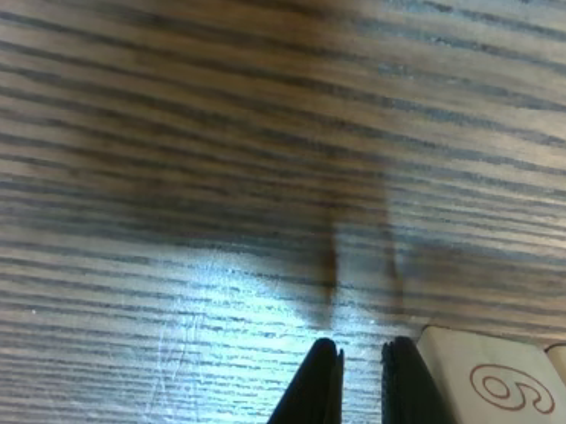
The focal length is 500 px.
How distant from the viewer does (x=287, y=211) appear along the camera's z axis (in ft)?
0.303

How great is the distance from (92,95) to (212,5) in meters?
0.025

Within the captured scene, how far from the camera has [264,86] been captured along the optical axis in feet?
0.267

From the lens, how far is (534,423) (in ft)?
0.281

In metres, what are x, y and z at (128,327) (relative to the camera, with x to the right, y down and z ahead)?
(-0.030, 0.023, 0.106)

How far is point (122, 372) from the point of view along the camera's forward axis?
112 millimetres

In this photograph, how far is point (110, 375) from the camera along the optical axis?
112 millimetres

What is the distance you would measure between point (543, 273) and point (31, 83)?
0.329 feet

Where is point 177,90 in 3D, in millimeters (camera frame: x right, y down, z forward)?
(-17, -20, 83)

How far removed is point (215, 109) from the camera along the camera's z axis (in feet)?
0.275

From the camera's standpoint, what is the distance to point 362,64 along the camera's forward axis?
0.079 m

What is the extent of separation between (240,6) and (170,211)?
3.8 centimetres

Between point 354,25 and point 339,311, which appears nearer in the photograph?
point 354,25

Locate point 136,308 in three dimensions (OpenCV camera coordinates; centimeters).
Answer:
(-2.8, 1.9, 10.4)

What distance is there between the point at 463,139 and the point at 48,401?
4.05 inches

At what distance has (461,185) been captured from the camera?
0.088 m

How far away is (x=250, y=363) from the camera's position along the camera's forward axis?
11.0 cm

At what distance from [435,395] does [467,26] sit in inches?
2.25

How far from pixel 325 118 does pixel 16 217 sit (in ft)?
0.189

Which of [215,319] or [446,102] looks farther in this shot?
[215,319]

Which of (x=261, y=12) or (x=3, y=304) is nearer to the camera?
(x=261, y=12)
